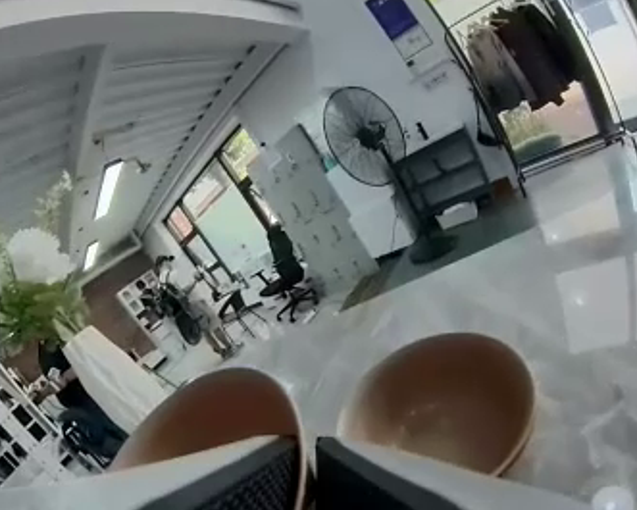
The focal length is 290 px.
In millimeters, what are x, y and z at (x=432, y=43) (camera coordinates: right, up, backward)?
(994, 1892, -2249)

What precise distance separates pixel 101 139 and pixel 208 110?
1.52 m

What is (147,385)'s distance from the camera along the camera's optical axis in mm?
303

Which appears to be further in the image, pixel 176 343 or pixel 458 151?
pixel 176 343

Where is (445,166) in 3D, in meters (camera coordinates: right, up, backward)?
(1.169, 0.838, -2.575)

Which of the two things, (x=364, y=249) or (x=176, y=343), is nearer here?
(x=364, y=249)

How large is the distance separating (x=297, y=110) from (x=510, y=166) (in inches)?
88.73

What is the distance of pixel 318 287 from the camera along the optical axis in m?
3.81

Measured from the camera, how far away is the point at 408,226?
2.68 meters

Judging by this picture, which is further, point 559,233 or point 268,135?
point 268,135

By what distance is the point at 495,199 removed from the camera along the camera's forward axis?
2.49 meters

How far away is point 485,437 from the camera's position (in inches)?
5.71

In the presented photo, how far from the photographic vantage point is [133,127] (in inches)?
110.51

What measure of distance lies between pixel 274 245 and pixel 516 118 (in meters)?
3.20

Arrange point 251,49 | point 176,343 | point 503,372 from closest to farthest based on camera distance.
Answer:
point 503,372, point 251,49, point 176,343

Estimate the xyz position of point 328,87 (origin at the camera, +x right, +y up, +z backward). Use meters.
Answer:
(0.104, 1.732, -2.852)

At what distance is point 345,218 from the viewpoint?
3056mm

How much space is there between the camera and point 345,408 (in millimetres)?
183

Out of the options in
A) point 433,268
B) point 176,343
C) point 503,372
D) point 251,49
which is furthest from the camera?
point 176,343

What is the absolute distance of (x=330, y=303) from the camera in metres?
3.31

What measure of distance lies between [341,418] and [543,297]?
215mm

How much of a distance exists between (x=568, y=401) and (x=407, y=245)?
2708mm

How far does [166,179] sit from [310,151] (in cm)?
308.3
